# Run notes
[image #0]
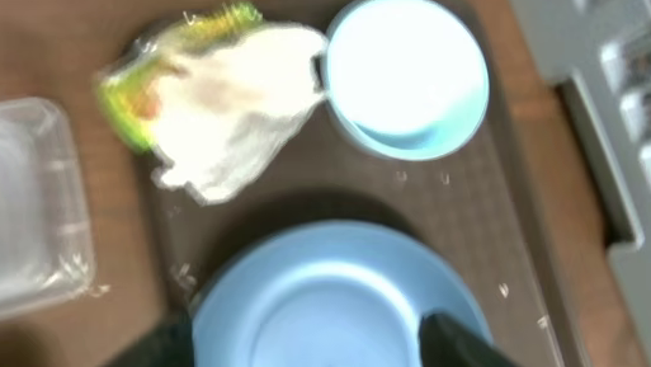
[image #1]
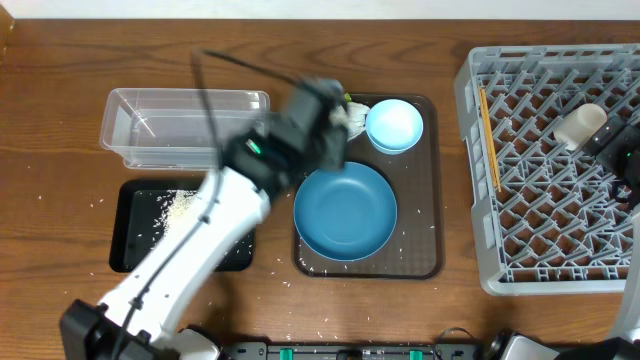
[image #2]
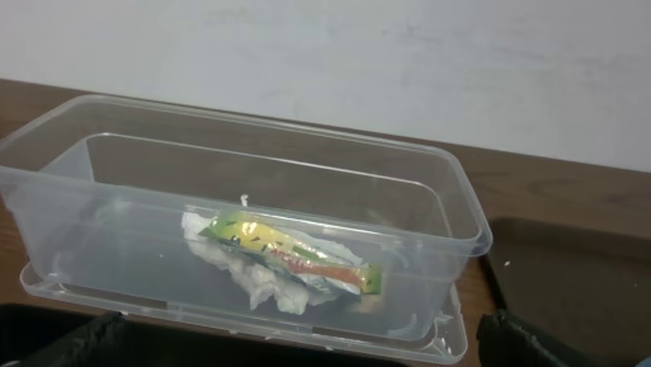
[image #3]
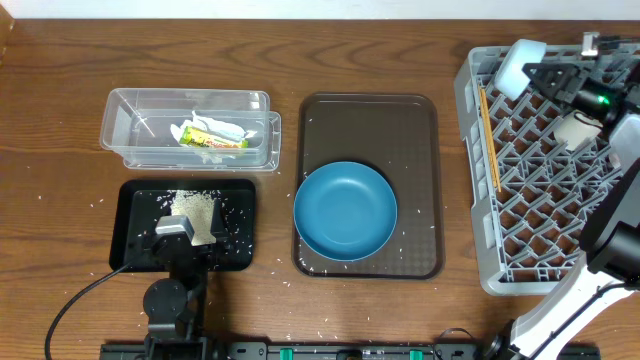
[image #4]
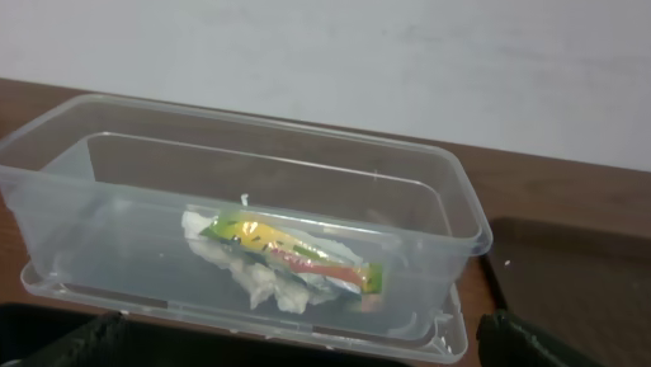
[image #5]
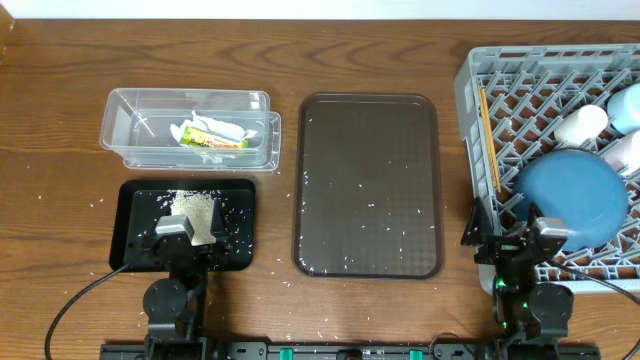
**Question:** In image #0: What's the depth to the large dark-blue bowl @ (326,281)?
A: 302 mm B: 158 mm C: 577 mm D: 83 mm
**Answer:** A

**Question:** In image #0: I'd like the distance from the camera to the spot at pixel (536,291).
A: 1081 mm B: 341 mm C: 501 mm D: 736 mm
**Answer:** B

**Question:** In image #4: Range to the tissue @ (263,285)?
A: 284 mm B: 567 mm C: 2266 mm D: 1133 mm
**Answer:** A

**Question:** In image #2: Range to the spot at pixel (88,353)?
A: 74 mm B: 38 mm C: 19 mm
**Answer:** A

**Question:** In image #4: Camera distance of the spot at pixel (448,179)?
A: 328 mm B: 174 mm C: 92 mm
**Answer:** A

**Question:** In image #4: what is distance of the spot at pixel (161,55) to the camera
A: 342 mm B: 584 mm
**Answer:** B

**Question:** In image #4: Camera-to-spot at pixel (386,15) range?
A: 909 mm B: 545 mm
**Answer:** B

